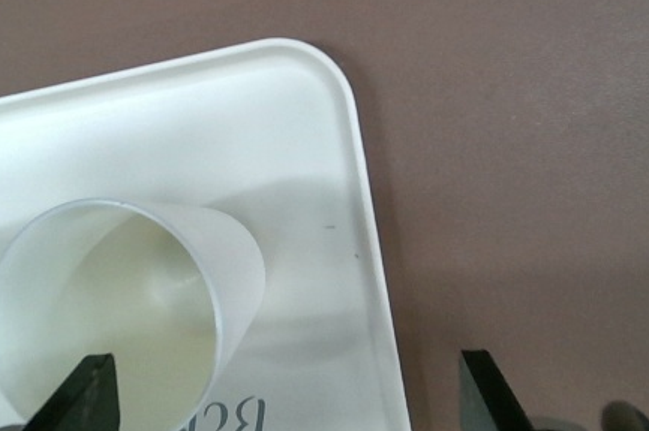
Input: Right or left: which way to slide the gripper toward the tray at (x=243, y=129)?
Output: left
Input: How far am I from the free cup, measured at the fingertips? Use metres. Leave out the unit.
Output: 0.110
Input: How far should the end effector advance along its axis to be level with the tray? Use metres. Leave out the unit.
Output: 0.092
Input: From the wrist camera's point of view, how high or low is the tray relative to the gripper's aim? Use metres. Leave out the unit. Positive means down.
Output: -0.059
